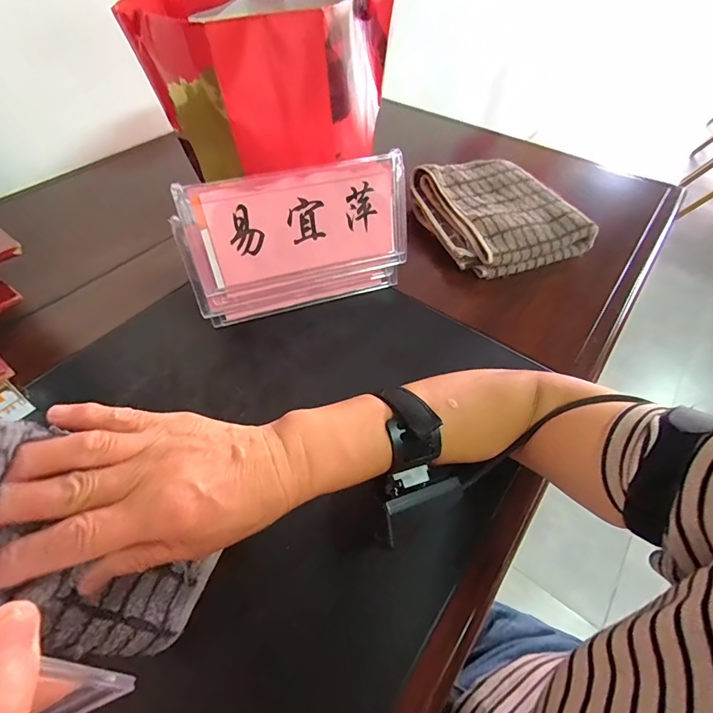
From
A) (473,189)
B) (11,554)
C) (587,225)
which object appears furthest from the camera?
(473,189)

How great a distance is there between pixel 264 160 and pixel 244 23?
112mm

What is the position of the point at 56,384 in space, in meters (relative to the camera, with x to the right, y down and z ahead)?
(-0.289, 0.027, 0.390)

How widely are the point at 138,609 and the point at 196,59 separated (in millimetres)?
434

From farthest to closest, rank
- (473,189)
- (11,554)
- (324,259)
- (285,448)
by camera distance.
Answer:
1. (473,189)
2. (324,259)
3. (285,448)
4. (11,554)

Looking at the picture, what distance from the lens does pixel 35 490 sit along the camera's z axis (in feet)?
0.565

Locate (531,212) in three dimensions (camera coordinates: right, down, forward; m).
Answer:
(0.213, -0.176, 0.494)

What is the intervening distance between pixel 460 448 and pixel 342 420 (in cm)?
9.0

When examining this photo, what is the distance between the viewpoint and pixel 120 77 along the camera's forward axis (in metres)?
0.519

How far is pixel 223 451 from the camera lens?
0.212 m

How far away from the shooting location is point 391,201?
413mm

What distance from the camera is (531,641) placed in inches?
15.94

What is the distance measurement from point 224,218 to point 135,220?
12.17 inches

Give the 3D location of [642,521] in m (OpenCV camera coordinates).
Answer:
(0.166, 0.095, 0.234)

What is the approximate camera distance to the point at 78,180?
54.2 cm

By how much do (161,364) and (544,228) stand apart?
45.2 cm

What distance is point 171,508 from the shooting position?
0.184m

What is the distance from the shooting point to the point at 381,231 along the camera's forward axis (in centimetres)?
42.1

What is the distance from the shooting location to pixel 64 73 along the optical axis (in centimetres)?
50.9

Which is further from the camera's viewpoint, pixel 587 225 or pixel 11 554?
pixel 587 225

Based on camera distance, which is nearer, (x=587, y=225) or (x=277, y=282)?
(x=277, y=282)

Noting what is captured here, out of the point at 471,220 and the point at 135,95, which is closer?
the point at 471,220

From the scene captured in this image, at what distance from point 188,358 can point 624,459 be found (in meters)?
0.370
